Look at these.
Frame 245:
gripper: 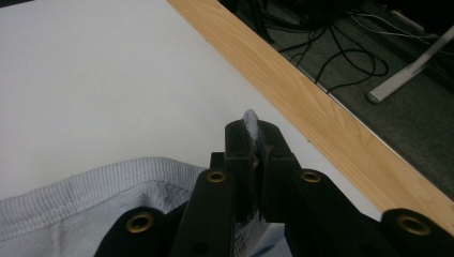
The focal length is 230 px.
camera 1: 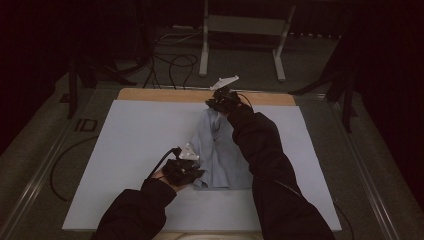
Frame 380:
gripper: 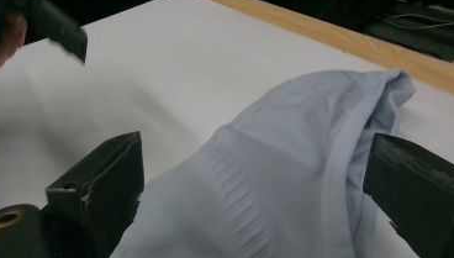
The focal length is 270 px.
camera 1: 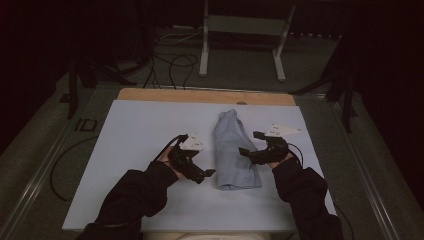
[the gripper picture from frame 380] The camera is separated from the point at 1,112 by 1.1 feet.
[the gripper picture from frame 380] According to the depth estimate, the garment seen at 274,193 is 0.5 feet from the camera.
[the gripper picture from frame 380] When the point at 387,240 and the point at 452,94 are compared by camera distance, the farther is the point at 452,94.
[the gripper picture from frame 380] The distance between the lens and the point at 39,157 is 0.9 feet.
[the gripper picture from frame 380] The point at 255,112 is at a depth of 0.7 feet.
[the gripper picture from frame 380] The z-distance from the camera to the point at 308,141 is 0.6 feet.
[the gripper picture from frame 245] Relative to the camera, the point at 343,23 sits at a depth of 5.2 feet.
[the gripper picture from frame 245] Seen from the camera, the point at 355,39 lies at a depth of 5.0 feet.
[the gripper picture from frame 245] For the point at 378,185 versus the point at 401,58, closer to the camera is the point at 378,185.
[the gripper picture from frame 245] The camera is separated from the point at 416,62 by 4.2 feet.
